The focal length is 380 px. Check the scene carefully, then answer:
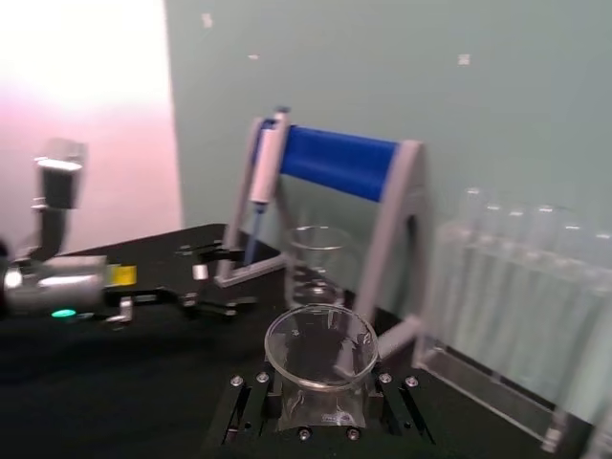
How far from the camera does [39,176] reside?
0.860 feet

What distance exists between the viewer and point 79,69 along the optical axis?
0.861 metres

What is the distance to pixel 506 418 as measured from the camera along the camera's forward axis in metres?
0.391

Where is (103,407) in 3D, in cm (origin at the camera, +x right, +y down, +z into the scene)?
(-20.5, 18.3, 38.3)

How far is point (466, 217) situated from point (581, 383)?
213 mm

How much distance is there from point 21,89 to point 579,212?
40.62 inches

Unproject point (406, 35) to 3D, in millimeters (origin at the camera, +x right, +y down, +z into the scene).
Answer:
(127, -239, 461)

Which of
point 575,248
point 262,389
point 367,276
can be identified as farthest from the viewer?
point 367,276

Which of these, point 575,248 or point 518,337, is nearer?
point 575,248

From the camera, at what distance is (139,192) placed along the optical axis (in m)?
1.032

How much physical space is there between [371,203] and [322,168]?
0.119 m

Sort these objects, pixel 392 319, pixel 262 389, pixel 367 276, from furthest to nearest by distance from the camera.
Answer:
pixel 392 319
pixel 367 276
pixel 262 389

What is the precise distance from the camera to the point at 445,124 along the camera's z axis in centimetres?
44.7

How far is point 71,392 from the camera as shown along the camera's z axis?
39.9 centimetres

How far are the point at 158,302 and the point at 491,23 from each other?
448mm

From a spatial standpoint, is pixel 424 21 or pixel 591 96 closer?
pixel 591 96

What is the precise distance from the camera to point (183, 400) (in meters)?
0.398

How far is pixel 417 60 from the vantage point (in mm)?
457

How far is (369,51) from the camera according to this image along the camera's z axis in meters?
0.507

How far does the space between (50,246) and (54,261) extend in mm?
47

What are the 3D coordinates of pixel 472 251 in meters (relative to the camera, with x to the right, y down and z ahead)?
(0.197, 0.025, 0.437)

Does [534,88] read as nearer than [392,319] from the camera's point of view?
Yes

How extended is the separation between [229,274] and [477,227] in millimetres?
392
